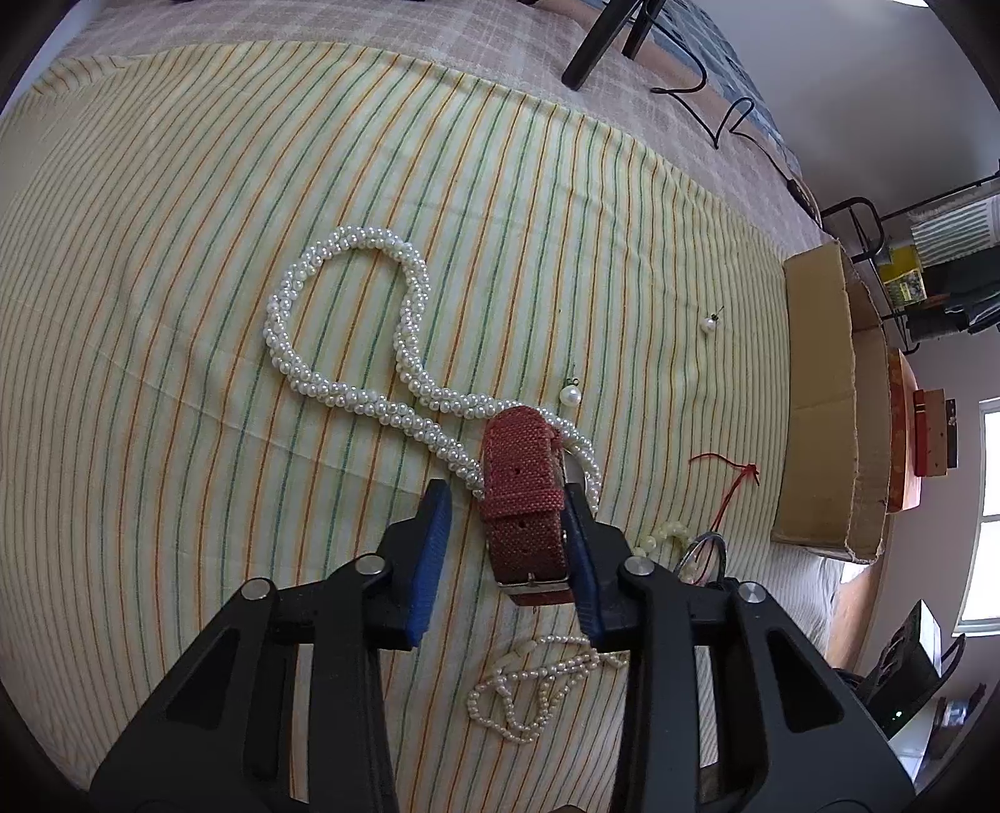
> I want to know how far the red strap located at (522, 503) is from the camera. No need to be exact. Use a full sentence.
Seen from the camera, the red strap located at (522, 503) lies at a depth of 97 mm.
> What is the depth value of the striped cloth located at (220, 464)? No need to be exact. Use a full sentence.
From the viewpoint of this photo, the striped cloth located at (220, 464) is 99 mm away.
> Not the length, the width: how wide is the red strap located at (522, 503)? No need to be exact. Use a full sentence.
The real width of the red strap located at (522, 503) is roughly 22 mm.
